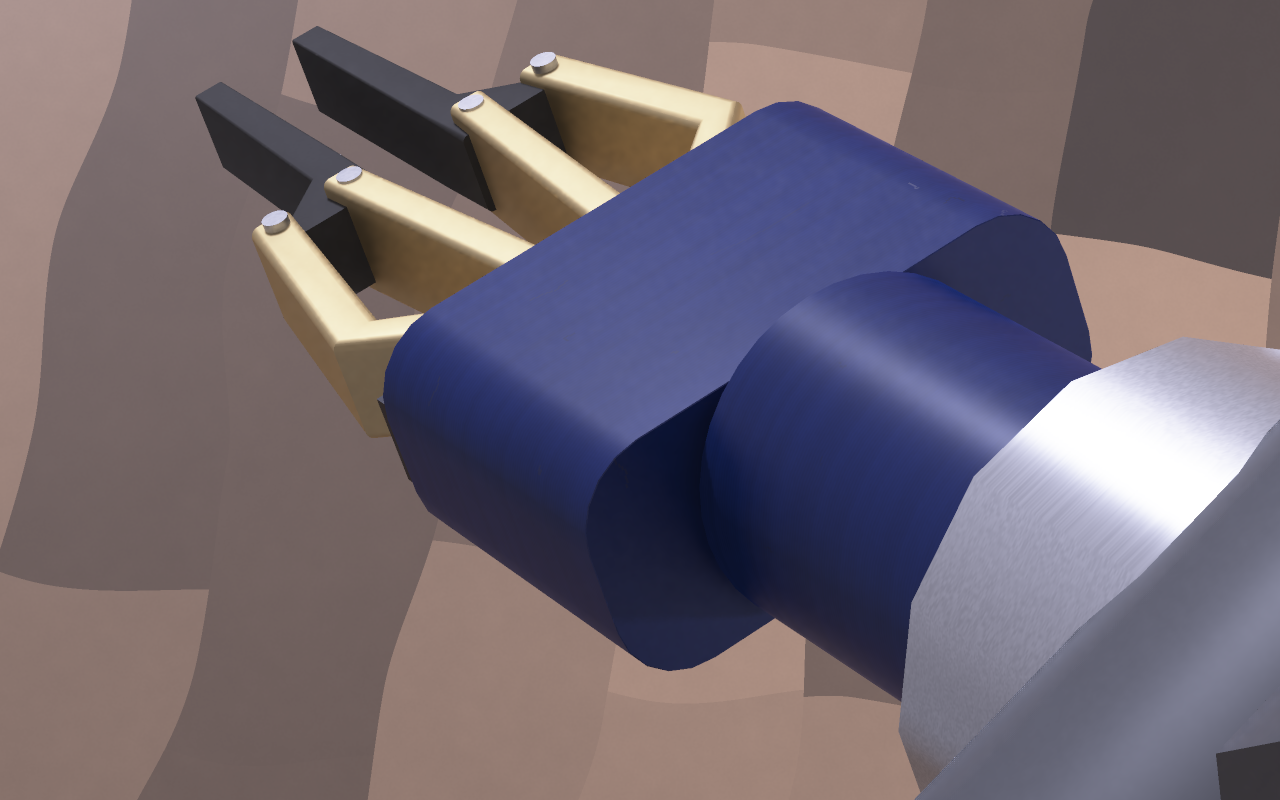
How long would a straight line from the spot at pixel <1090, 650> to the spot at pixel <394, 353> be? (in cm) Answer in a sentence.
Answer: Going straight from the spot at pixel <1090, 650> to the spot at pixel <394, 353> covers 18.4 centimetres.
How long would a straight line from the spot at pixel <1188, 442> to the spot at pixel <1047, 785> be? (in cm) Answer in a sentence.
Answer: Going straight from the spot at pixel <1188, 442> to the spot at pixel <1047, 785> covers 6.6 centimetres.
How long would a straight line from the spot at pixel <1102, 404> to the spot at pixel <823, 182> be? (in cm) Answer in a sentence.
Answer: Going straight from the spot at pixel <1102, 404> to the spot at pixel <823, 182> covers 11.9 centimetres.
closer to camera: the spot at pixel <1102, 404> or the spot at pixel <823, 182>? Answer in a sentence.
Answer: Comparing how far the spot at pixel <1102, 404> and the spot at pixel <823, 182> are from the camera, the nearer is the spot at pixel <1102, 404>.
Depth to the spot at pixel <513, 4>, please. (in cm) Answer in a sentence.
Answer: In camera coordinates, the spot at pixel <513, 4> has a depth of 127.3 centimetres.
